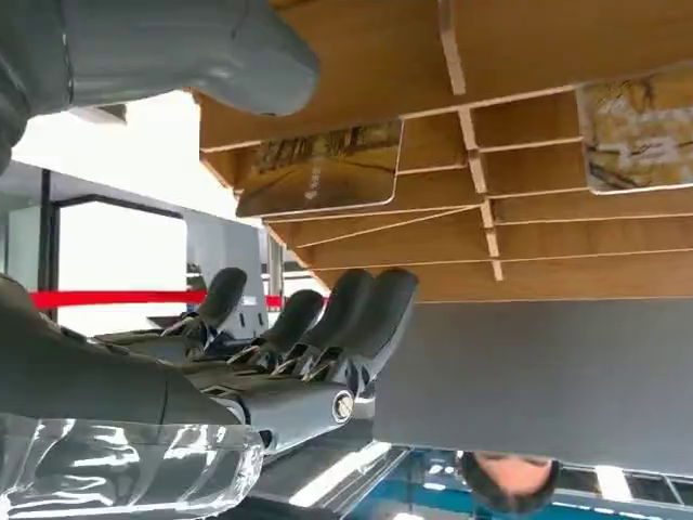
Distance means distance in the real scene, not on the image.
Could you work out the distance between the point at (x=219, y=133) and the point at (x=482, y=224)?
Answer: 0.134 meters
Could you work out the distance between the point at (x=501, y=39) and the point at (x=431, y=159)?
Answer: 0.052 meters
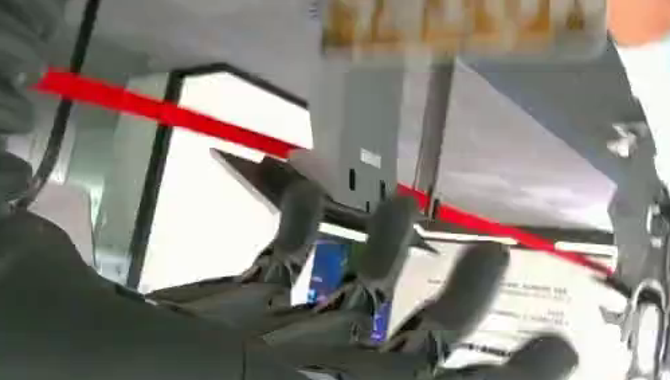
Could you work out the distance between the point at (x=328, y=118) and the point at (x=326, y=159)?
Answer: 0.090 meters
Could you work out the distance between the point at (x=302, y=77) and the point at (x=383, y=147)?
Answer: 1.844 meters
